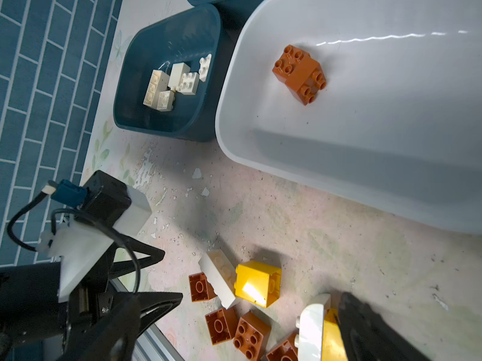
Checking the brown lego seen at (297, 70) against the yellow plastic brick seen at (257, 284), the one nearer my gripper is the yellow plastic brick.
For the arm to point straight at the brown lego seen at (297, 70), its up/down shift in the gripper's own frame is 0.095m up.
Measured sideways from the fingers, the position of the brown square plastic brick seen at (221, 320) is 0.014m left.
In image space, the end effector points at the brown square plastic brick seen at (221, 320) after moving down.
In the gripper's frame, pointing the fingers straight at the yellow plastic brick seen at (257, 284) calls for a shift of 0.025m right and 0.090m down.
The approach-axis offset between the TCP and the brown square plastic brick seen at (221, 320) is 0.091m.
